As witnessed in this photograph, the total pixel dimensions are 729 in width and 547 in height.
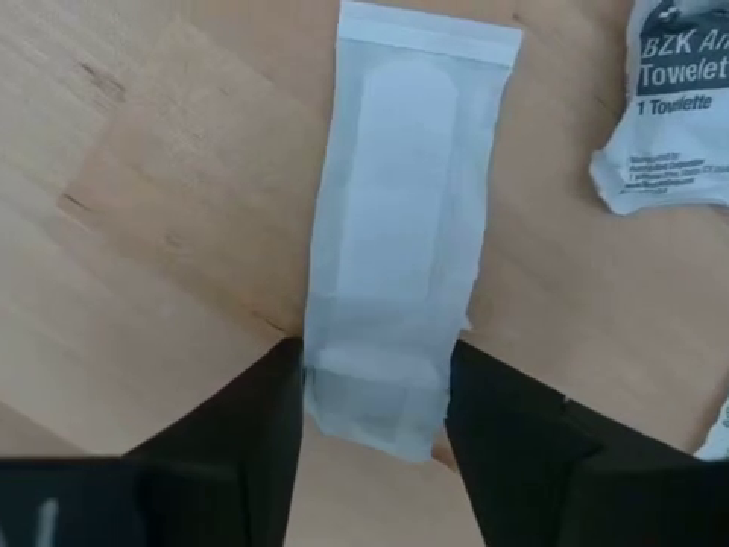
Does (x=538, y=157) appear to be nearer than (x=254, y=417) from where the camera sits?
No

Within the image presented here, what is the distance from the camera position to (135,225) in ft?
0.327

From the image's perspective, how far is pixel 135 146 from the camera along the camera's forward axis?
9.6cm

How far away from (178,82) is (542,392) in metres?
0.087

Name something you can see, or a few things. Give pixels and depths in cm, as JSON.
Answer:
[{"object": "towelette sachet", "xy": [706, 105], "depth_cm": 9.9}, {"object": "long white strip packet", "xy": [395, 228], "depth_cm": 10.2}]

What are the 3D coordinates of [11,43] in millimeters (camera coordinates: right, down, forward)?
(-68, -44, 89)

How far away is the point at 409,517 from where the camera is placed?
12.3 cm

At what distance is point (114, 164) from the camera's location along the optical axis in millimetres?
96

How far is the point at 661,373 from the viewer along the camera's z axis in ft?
0.400

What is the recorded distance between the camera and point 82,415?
4.22 inches

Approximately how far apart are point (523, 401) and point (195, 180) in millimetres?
74

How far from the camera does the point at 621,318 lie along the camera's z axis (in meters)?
0.118

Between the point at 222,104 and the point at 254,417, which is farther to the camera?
the point at 222,104

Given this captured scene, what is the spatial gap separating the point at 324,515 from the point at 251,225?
74 mm

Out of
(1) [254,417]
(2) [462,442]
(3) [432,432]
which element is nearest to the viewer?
(1) [254,417]

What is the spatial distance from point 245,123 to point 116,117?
26mm

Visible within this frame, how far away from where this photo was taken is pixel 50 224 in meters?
0.097

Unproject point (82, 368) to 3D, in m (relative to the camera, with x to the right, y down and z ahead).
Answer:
(-0.063, 0.021, 0.105)
